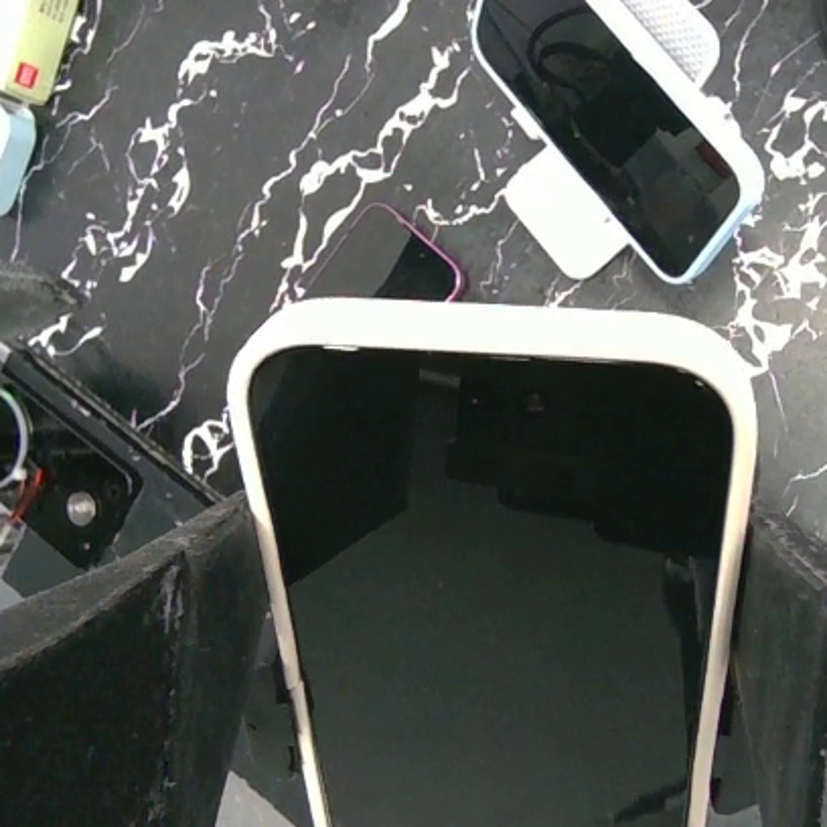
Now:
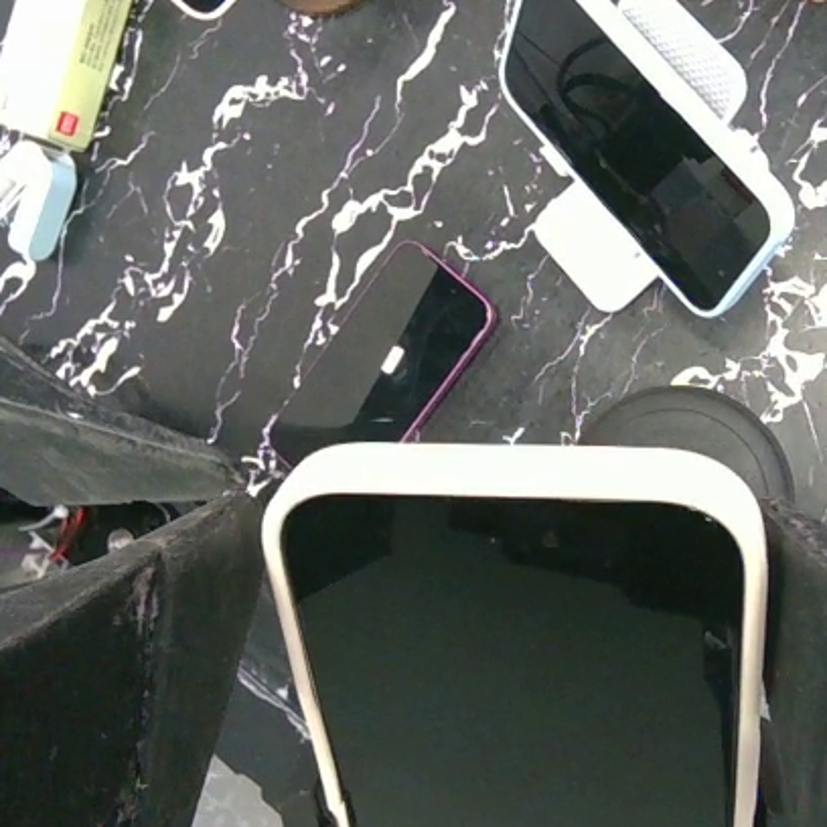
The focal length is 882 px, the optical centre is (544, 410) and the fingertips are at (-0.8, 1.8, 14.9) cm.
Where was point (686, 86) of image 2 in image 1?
[659, 48]
